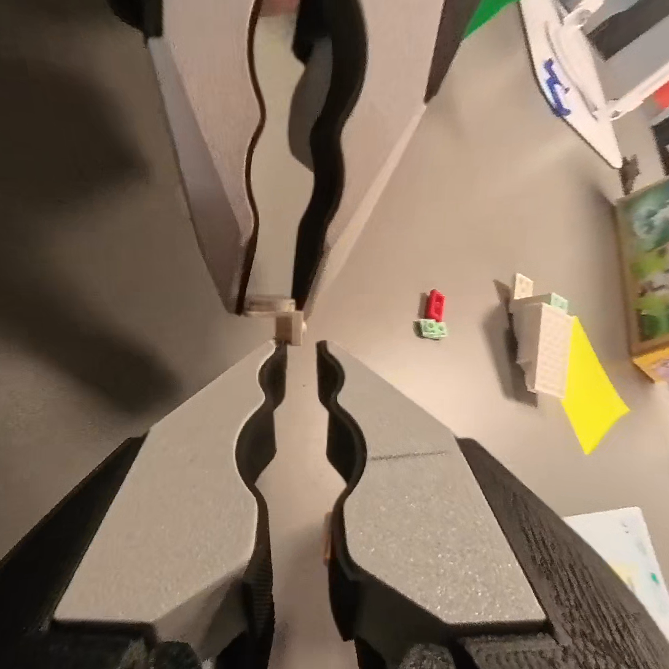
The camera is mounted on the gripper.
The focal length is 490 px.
<question>How much more distant from the viewpoint is pixel (481, 291) than pixel (144, 330)?
Options: 0.147 m | 0.089 m | 0.054 m | 0.032 m</question>
<answer>0.147 m</answer>
<question>how far away is pixel (370, 321) from the camera in this shot
Options: 0.221 m | 0.331 m</question>
<answer>0.221 m</answer>
<question>What distance is pixel (580, 10) from the camera at?
Options: 0.386 m | 0.622 m</question>
<answer>0.622 m</answer>
<question>Now determine: pixel (622, 121) or pixel (303, 485), which is farther from the camera?
Options: pixel (622, 121) | pixel (303, 485)</question>
<answer>pixel (622, 121)</answer>
<question>For this image, determine the depth of pixel (397, 362).
Options: 0.223 m | 0.127 m</question>
<answer>0.223 m</answer>
